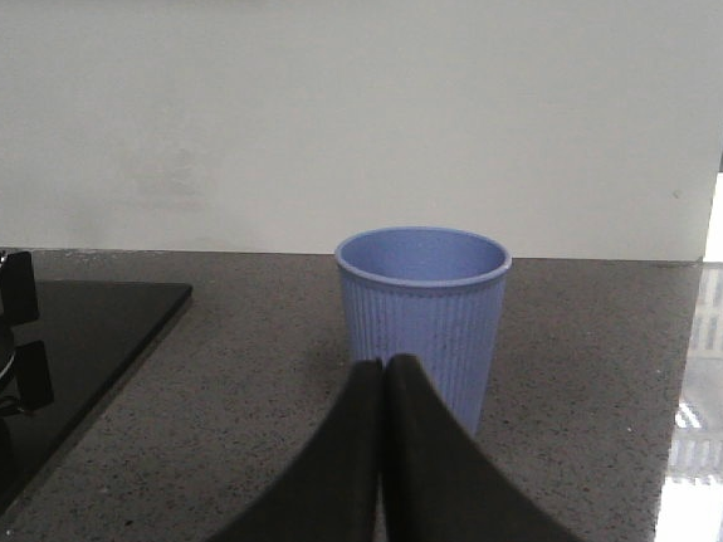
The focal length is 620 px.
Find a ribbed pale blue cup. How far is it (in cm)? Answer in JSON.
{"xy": [420, 286], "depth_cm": 25.2}
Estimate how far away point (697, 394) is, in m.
0.379
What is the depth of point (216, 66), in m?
0.553
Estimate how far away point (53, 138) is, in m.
0.576
